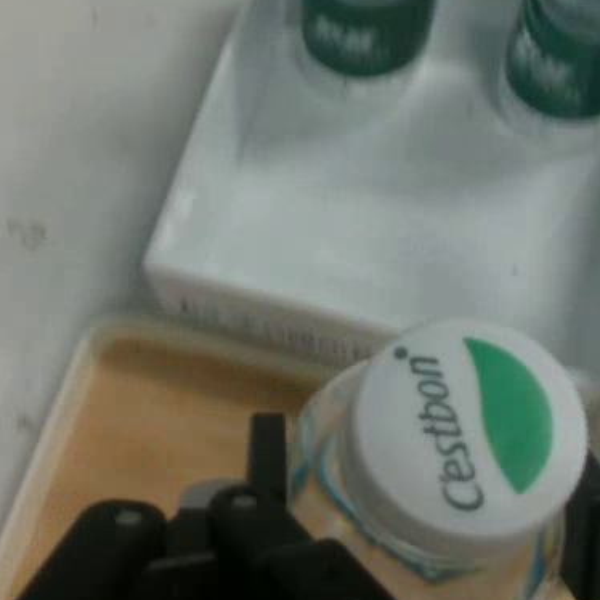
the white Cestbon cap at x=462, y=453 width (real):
3.1 cm
